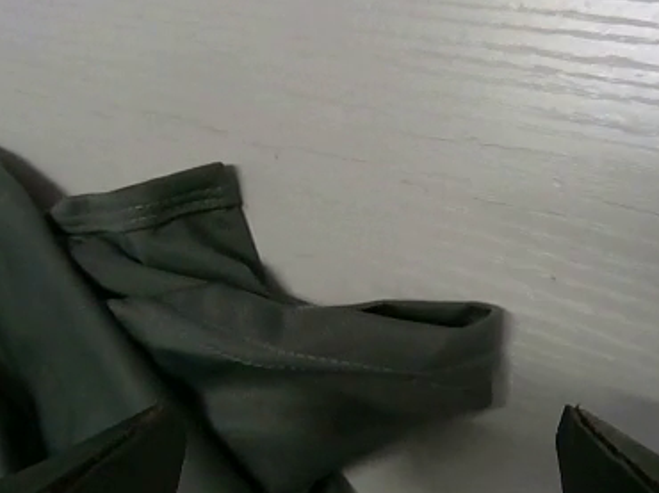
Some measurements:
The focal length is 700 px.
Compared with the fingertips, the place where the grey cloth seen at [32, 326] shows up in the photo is higher.
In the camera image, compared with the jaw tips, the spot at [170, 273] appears higher.
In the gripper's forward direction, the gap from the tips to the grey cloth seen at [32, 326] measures 2.5 inches.
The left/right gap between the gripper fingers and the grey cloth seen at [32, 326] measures 4.4 inches left.
